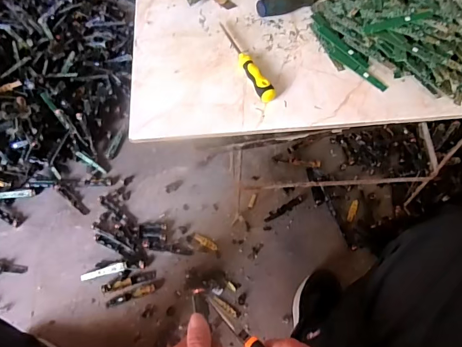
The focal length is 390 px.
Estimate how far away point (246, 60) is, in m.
0.536
